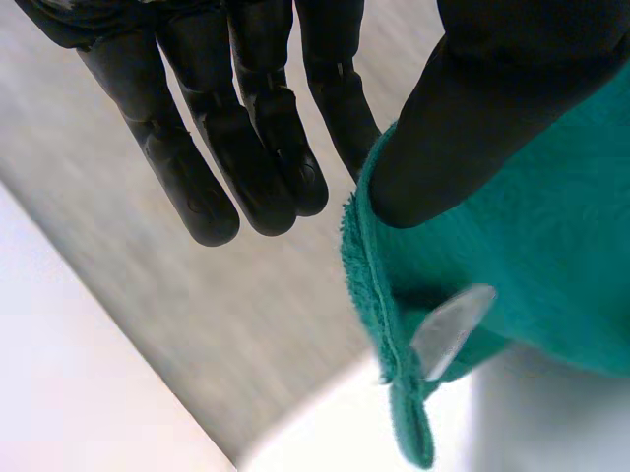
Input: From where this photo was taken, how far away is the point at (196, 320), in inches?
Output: 25.2 in
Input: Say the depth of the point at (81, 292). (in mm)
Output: 613 mm
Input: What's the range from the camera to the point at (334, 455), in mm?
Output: 507 mm
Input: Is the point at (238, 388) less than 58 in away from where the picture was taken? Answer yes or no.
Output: yes
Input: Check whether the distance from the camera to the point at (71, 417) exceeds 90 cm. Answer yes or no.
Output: no
